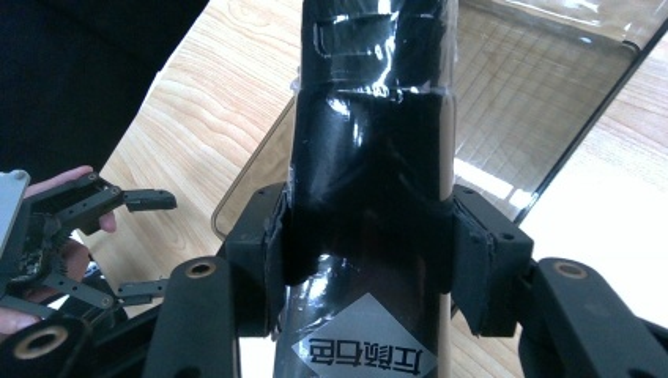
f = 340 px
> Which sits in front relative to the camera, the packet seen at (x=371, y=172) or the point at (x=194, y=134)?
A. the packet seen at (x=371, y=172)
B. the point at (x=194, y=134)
A. the packet seen at (x=371, y=172)
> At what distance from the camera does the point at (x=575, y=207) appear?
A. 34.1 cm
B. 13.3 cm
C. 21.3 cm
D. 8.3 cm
C. 21.3 cm
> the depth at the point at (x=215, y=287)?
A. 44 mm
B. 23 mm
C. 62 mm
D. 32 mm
C. 62 mm
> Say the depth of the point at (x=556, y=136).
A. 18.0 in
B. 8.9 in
B. 8.9 in
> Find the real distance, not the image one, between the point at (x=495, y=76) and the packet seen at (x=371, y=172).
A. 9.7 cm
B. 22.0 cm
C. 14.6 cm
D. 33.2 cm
B. 22.0 cm
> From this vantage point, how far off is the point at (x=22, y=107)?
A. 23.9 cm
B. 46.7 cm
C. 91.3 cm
C. 91.3 cm
